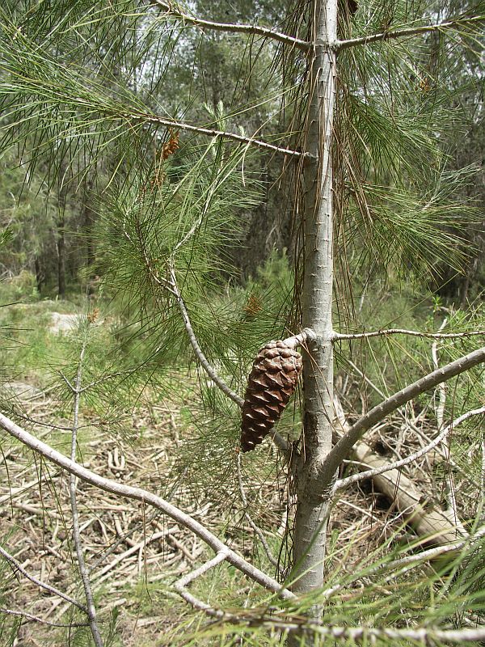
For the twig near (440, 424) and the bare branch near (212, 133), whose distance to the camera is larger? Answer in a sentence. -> That's the twig.
